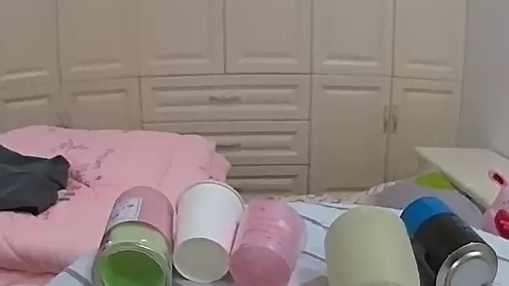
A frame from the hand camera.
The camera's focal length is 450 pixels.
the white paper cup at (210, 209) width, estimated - 5.7 cm
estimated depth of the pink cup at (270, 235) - 39.2 cm
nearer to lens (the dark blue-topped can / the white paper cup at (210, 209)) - The dark blue-topped can
